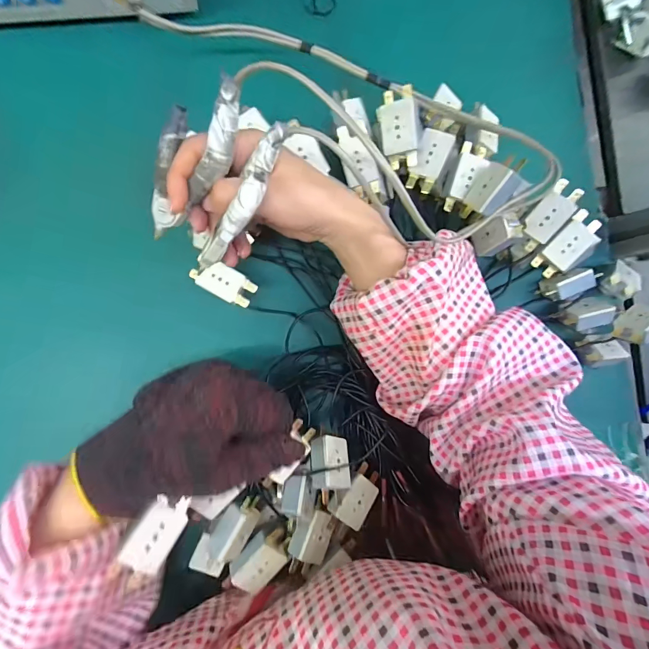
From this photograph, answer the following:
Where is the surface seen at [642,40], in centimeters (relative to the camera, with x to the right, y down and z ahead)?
(32.0, -28.6, 36.1)

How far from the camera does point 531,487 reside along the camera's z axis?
0.217 metres

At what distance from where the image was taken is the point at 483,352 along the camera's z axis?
26.4cm

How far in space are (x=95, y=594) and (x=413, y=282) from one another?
0.288m

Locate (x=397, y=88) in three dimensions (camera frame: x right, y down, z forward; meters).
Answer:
(0.064, -0.207, 0.314)

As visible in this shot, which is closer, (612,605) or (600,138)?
(612,605)

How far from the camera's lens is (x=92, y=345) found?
1020 mm

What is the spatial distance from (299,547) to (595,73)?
0.569 metres

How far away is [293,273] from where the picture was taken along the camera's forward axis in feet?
1.132

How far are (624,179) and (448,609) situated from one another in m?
0.645

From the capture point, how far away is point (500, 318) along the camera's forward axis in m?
0.275

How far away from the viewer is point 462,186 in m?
0.314

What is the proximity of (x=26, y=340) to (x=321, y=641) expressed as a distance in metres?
1.074

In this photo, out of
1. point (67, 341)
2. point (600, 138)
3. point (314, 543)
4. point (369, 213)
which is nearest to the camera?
point (369, 213)

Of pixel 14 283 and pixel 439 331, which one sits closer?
pixel 439 331

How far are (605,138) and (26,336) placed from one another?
122.6 centimetres

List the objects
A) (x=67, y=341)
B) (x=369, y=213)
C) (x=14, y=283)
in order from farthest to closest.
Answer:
(x=67, y=341), (x=14, y=283), (x=369, y=213)

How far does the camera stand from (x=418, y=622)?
166 mm

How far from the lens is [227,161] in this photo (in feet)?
0.736

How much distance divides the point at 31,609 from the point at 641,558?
1.049 ft

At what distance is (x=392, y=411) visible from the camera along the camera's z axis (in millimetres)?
285

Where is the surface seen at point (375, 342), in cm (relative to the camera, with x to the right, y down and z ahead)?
(3.8, 1.4, 26.6)

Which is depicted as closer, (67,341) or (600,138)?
(600,138)
